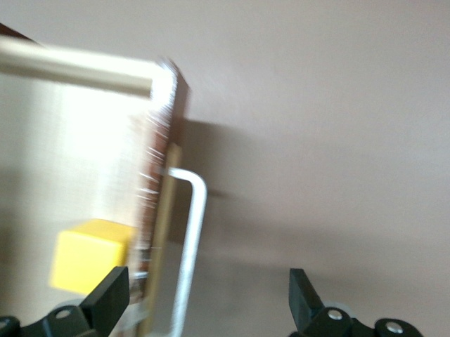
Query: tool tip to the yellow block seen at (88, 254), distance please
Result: 12.1 cm
